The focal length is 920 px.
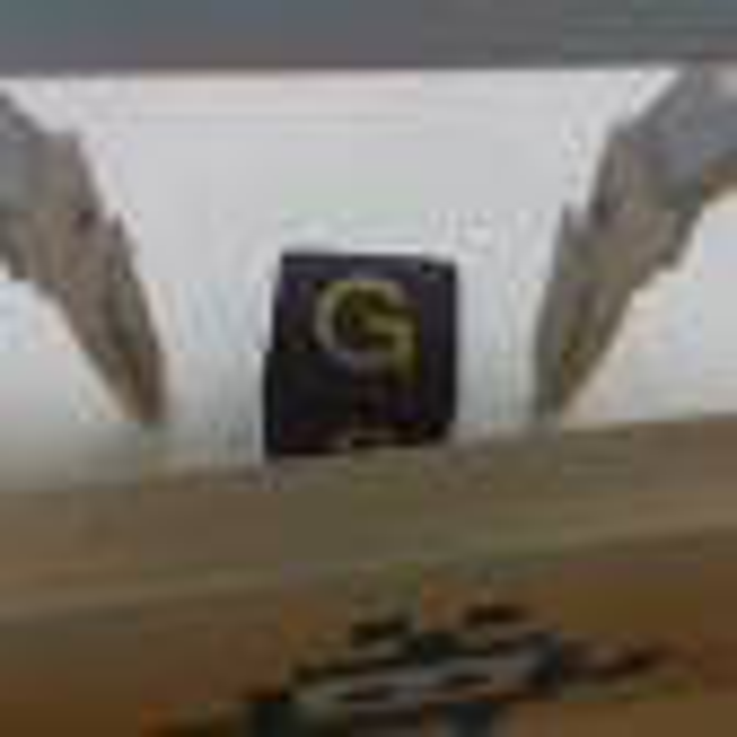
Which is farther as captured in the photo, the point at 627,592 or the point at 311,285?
the point at 311,285

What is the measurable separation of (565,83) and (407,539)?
0.184 m

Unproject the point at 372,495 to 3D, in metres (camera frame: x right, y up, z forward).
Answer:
(-0.001, -0.016, 0.114)

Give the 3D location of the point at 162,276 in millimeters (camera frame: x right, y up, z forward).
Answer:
(-50, 22, 214)

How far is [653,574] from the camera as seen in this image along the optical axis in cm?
12.6

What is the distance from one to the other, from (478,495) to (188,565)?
36 millimetres

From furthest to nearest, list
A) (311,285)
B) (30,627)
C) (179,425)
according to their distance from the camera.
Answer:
(179,425) > (311,285) > (30,627)

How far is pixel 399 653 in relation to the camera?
0.137m

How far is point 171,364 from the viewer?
20.2 cm

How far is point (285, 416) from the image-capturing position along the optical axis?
0.527 feet

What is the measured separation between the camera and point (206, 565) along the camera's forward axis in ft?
0.355

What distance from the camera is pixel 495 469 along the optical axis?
0.385ft

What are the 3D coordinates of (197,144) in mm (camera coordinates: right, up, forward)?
(-46, 58, 236)

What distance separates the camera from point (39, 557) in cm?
10.7

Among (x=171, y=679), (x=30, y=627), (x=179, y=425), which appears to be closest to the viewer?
(x=30, y=627)

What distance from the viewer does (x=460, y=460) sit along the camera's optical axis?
11.8cm

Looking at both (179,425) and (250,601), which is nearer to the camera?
(250,601)

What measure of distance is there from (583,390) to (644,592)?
3.01 inches

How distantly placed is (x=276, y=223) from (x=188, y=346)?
0.132 feet

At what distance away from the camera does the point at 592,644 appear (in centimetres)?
15.0

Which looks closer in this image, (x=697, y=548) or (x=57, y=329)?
(x=697, y=548)

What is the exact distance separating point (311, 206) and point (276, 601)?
0.134m
